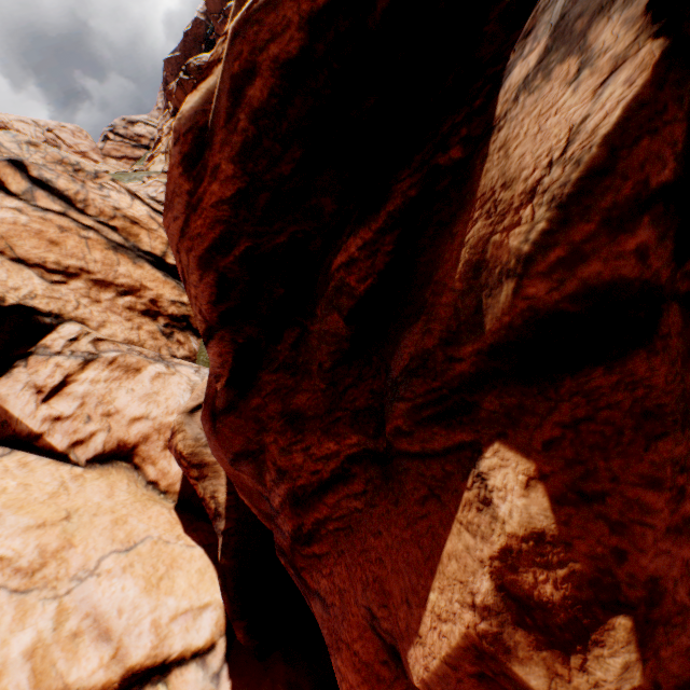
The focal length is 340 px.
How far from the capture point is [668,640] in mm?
1743

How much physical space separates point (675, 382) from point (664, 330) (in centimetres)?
28

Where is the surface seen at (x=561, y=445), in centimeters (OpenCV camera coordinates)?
(128, 59, 204)

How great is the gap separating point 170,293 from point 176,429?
480 inches

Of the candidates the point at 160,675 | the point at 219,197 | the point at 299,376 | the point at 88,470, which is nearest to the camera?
the point at 219,197

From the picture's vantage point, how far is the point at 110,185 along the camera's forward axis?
21.1 meters

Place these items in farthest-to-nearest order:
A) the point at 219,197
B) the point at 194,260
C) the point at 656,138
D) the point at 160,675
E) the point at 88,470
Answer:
the point at 88,470
the point at 160,675
the point at 194,260
the point at 219,197
the point at 656,138

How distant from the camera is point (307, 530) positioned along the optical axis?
4535mm

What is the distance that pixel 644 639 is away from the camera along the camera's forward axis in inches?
68.6

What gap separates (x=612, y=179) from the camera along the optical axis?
170cm

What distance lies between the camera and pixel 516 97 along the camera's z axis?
237 centimetres

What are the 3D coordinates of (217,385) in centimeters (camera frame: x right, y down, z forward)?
(-232, 73, 626)

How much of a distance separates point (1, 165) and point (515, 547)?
946 inches

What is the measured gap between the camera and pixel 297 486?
4.41m

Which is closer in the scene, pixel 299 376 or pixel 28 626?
pixel 299 376

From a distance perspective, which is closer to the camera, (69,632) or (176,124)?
(176,124)

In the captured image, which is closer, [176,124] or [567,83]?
[567,83]

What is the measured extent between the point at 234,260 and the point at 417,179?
8.05 feet

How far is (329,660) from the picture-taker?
728cm

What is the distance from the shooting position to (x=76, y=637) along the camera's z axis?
6.98 m

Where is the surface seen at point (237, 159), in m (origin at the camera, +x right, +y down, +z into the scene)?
(-1.16, -2.01, 3.72)

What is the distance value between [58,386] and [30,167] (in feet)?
40.0

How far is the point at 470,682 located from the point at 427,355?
85.6 inches
